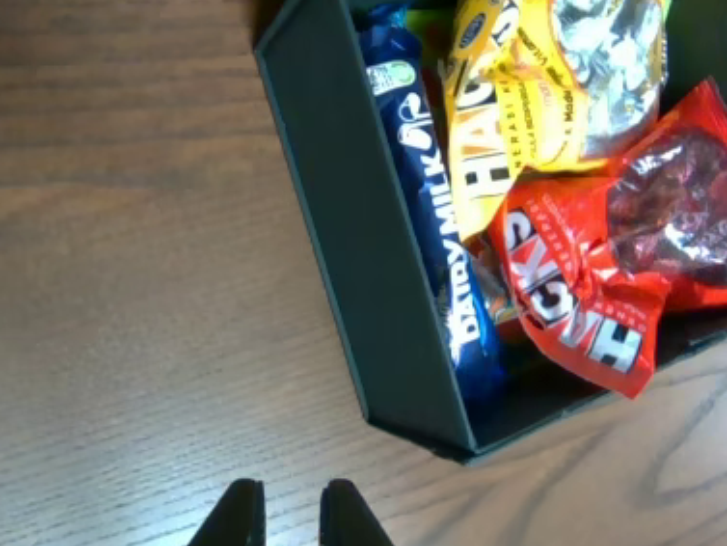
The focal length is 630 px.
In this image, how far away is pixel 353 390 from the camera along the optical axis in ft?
0.968

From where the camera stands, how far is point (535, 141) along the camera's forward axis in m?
0.254

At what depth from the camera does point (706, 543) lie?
39.0 cm

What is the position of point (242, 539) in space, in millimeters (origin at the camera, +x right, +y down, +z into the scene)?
(-14, 31, 70)

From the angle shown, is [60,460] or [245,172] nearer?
[60,460]

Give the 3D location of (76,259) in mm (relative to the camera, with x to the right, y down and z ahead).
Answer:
(-118, -6, 244)

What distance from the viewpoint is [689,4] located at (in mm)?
316

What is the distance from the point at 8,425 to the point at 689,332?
0.290m

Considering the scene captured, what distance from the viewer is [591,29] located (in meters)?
0.281

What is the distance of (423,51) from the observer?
275mm

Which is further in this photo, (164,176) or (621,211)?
(621,211)

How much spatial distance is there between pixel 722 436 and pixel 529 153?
0.254 meters

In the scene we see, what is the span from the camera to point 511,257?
0.934 feet

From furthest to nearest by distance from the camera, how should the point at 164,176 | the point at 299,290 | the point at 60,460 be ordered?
the point at 299,290 > the point at 164,176 > the point at 60,460

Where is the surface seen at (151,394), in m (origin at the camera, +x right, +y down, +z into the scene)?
(-0.090, 0.051, 0.254)

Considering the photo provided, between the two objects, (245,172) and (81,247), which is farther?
(245,172)

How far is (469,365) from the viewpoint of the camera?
27.0 cm

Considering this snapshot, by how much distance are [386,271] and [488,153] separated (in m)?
0.063

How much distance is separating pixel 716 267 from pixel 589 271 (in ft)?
0.180

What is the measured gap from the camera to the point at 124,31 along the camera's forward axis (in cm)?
25.7

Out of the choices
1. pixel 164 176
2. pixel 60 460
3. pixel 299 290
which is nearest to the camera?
pixel 60 460

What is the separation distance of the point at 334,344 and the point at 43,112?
0.160 metres

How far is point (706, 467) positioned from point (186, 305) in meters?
0.324
